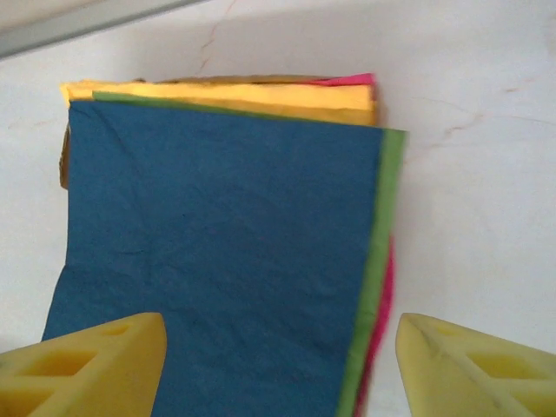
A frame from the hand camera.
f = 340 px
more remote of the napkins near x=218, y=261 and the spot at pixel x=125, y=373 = the napkins near x=218, y=261
